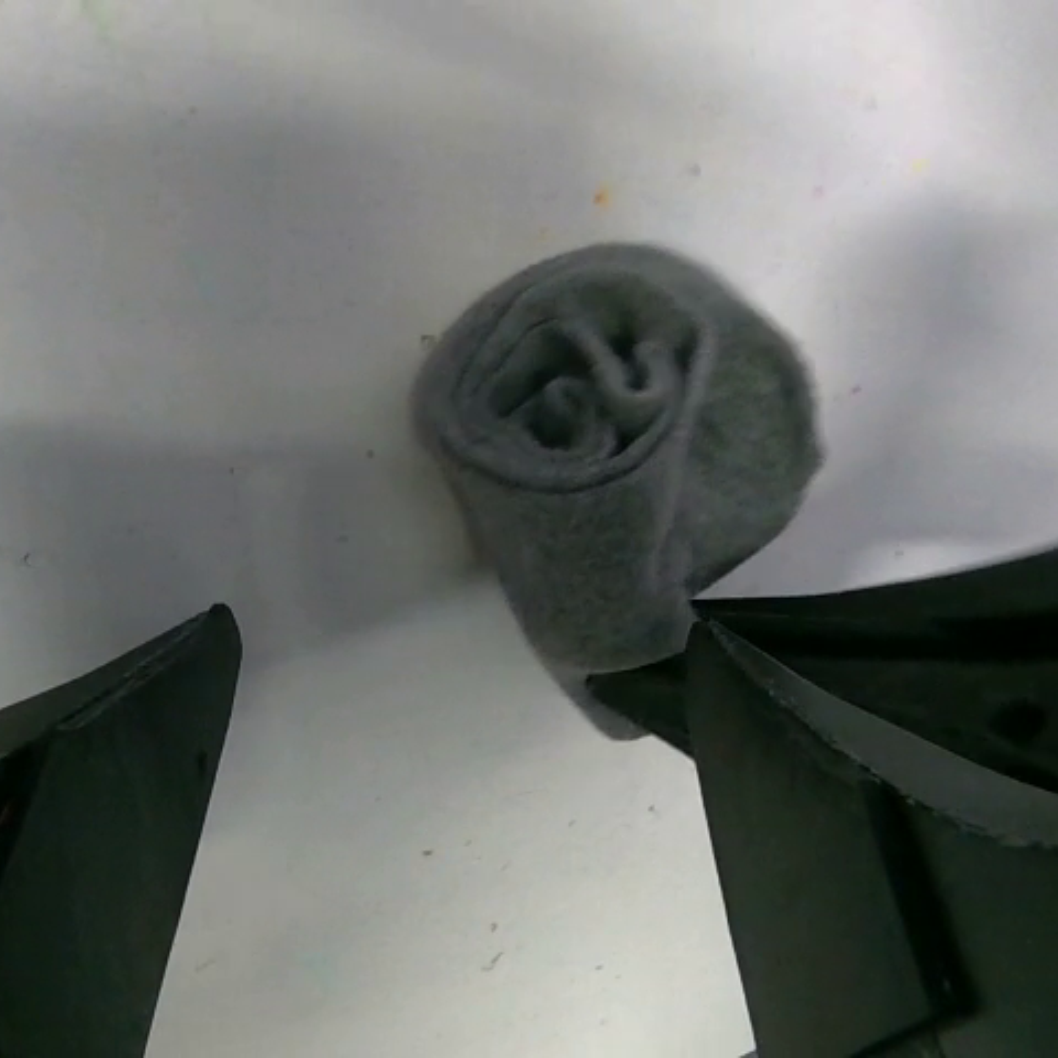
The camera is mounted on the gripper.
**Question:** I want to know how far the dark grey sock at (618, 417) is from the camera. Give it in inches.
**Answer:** Approximately 6.0 in.

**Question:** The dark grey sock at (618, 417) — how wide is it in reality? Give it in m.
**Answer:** Approximately 0.074 m.

